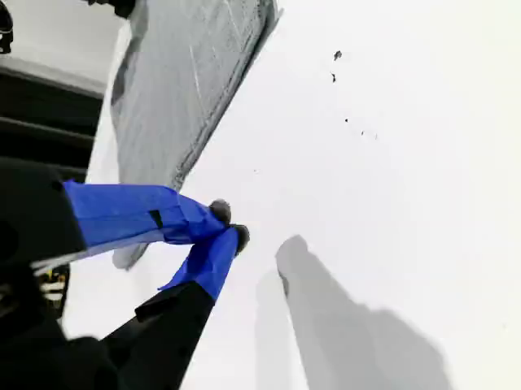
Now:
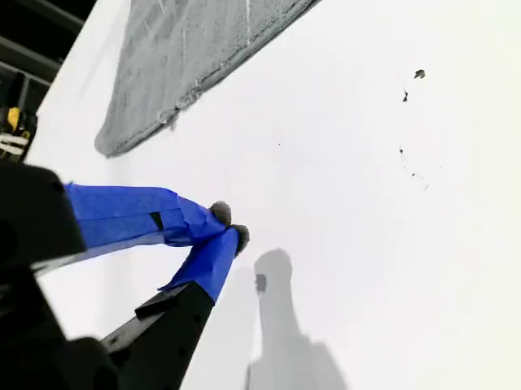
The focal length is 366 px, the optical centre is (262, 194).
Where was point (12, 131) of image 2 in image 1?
[49, 279]
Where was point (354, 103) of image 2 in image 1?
[301, 104]
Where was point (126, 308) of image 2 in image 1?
hidden
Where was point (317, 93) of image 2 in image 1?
[272, 112]
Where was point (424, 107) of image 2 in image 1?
[350, 77]
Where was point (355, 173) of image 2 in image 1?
[321, 154]
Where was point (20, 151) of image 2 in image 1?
[60, 295]
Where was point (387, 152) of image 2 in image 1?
[338, 124]
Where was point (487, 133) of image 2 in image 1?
[401, 69]
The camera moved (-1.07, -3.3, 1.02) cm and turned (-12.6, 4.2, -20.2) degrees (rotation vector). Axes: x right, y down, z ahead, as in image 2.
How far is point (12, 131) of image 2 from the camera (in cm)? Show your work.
Match in image 1: (49, 279)
Lens distortion: small
Corrected for the turn = (49, 279) rotated by (12.6, -4.2, 20.2) degrees = (10, 114)
Shift in y = 114 − 131 = -17 px
Pixels from centre = 114 − 194 = -80 px
Depth = (focal length × move down − pixels from centre × move ahead) / shift = (366 × (-3.3) − (-80) × 1.02) / (-17) = (-1207.8 − (-81.6)) / (-17) = -1126.2 / (-17) = 66.2 cm
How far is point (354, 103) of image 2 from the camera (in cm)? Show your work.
Match in image 1: (301, 104)
Lens distortion: small
Corrected for the turn = (301, 104) rotated by (12.6, -4.2, 20.2) degrees = (322, 31)
Shift in y = 31 − 103 = -72 px
Pixels from centre = 31 − 194 = -163 px
Depth = (focal length × move down − pixels from centre × move ahead) / shift = (366 × (-3.3) − (-163) × 1.02) / (-72) = (-1207.8 − (-166.26)) / (-72) = -1041.54 / (-72) = 14.5 cm
